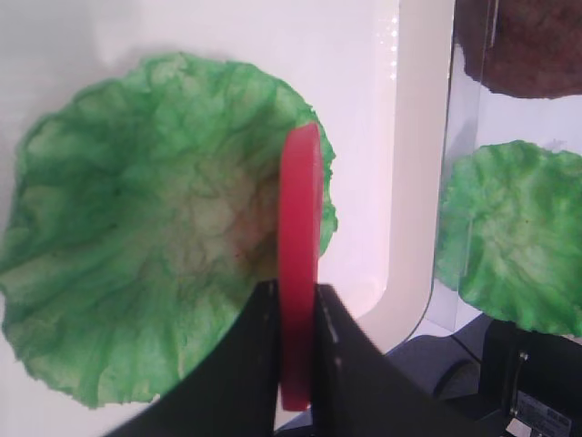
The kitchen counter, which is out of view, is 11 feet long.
whats closer to the camera pixel x=314, y=74 or pixel x=466, y=279
pixel x=314, y=74
Which is nearer to the camera, would you say: the lettuce at x=137, y=236 or the point at x=302, y=210?
point at x=302, y=210
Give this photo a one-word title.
Lettuce
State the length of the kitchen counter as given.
11 feet
So how far away from us is pixel x=304, y=272 in this picture? Use centimetres. Round it.
10
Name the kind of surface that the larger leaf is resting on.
A pale, tray-like surface
how far apart the lettuce at x=137, y=236 and the point at x=302, y=210
Use centimetres. Round it.
6
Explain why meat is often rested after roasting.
Resting lets the juices settle back into the meat so that fewer run out when it is sliced.
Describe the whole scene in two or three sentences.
A gripper with a long red part is held over a pale, tray-like surface with a ruffled green leaf on it. Another green leaf and a dark reddish-brown piece lie off to the right. Some black equipment shows in the lower right corner.
